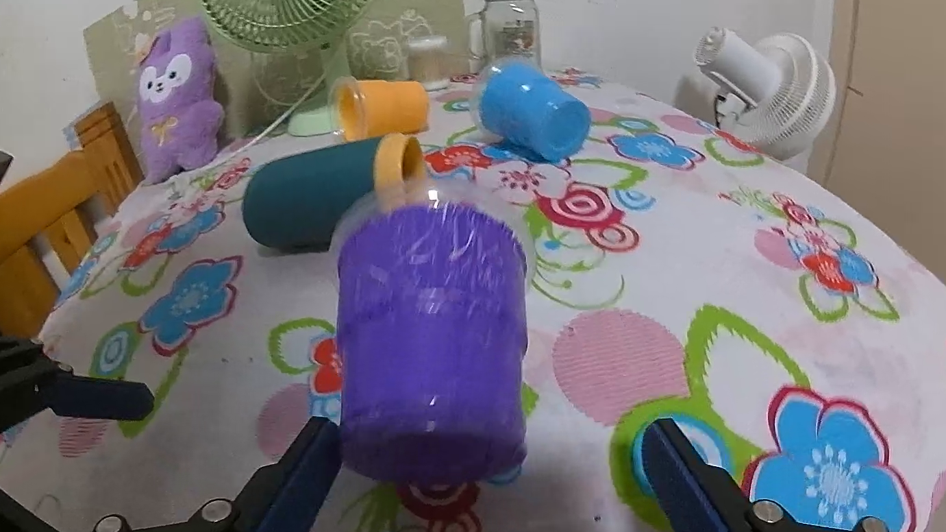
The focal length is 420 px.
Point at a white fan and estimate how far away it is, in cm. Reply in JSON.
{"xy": [777, 85], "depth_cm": 55.8}
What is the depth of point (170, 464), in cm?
13.7
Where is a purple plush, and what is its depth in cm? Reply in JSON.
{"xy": [180, 113], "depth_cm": 39.2}
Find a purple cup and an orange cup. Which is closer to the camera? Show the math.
Purple cup: pixel (431, 280), depth ≈ 11.2 cm
Orange cup: pixel (366, 107), depth ≈ 32.4 cm
Depths: 11.2 < 32.4
Closer: purple cup
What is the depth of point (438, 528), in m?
0.121
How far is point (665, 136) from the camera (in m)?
0.350
